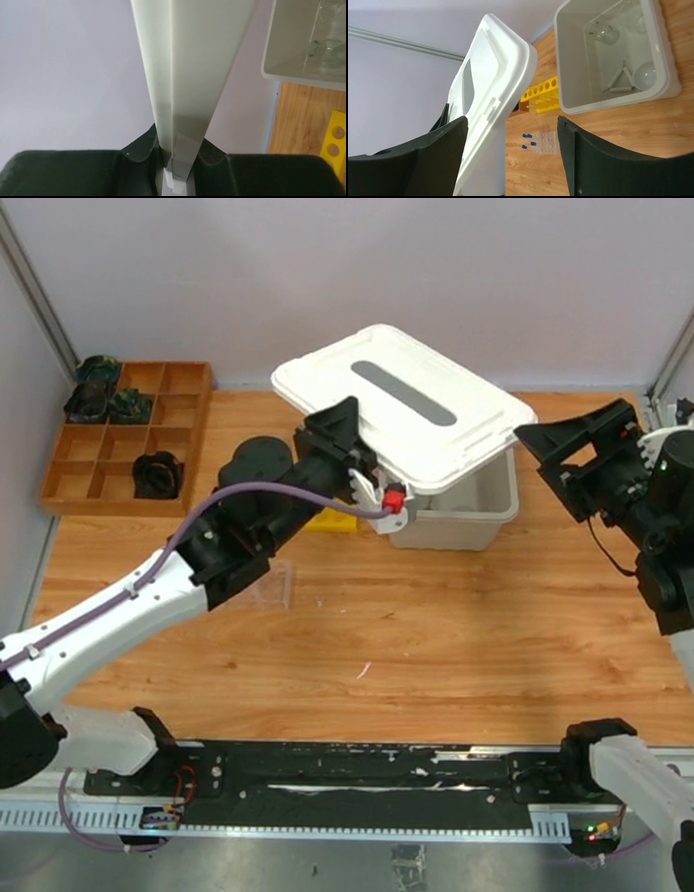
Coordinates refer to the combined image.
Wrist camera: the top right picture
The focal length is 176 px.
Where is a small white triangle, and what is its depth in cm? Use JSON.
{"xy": [619, 79], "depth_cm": 44.0}
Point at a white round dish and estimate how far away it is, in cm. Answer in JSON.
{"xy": [645, 75], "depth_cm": 37.5}
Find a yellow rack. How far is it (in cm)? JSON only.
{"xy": [542, 91], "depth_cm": 57.4}
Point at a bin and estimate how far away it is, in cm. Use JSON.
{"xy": [576, 73], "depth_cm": 45.5}
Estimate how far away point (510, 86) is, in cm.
15.3
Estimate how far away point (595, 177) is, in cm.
7.5
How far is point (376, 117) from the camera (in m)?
0.723
